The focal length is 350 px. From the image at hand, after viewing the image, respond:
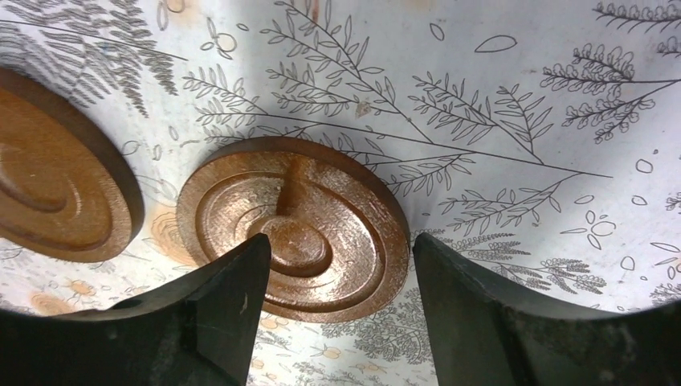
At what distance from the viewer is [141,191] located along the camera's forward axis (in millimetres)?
169

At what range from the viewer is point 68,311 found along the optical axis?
265 millimetres

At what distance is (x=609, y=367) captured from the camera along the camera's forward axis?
4.5cm

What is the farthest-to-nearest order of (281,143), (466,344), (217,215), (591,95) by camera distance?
1. (217,215)
2. (281,143)
3. (591,95)
4. (466,344)

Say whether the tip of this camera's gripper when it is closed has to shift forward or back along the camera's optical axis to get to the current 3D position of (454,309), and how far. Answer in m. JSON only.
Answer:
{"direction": "back", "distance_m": 0.053}

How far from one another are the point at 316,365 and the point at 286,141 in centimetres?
18.2

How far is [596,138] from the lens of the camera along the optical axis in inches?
4.55

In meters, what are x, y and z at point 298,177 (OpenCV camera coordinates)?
(-0.018, -0.008, 0.137)

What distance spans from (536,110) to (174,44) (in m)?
0.126

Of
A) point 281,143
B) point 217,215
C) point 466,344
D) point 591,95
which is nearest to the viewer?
point 466,344

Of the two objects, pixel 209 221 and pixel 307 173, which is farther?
pixel 209 221

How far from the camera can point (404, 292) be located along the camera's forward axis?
18.1 cm

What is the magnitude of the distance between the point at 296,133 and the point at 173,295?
75 mm

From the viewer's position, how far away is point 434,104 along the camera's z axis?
0.118 metres

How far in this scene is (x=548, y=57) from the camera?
4.07 inches

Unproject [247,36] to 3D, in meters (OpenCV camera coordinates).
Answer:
(-0.032, -0.053, 0.115)

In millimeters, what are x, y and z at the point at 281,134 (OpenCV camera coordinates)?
(-24, -24, 136)

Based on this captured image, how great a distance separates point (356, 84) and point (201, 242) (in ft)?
0.359

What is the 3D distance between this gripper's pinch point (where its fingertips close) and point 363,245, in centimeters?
1.0

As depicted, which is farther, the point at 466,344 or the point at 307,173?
the point at 307,173

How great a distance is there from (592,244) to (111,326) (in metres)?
0.165

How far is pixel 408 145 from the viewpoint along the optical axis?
0.129 metres

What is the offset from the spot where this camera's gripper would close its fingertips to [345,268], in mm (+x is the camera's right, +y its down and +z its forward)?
(2, 15, 13)

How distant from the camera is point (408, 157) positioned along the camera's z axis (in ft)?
0.434

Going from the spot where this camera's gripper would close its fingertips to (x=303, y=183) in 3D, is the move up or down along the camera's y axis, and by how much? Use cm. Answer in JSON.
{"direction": "up", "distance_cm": 2.4}

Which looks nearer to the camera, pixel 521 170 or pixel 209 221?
pixel 521 170
